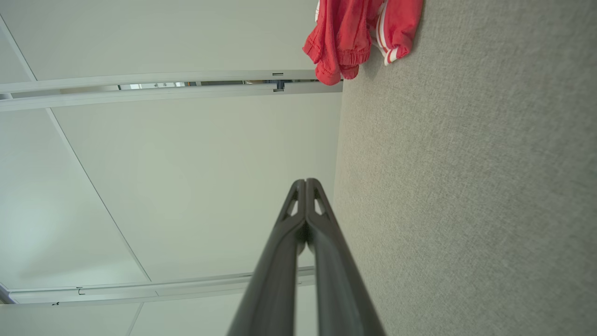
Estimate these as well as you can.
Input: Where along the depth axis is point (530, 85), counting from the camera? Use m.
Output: About 0.113 m
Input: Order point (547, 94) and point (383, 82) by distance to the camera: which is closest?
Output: Point (547, 94)
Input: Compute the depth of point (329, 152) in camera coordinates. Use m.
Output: About 0.912 m
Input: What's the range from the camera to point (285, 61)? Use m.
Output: About 0.708 m
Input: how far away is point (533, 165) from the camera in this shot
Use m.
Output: About 0.116 m
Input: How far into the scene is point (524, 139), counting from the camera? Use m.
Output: About 0.119 m
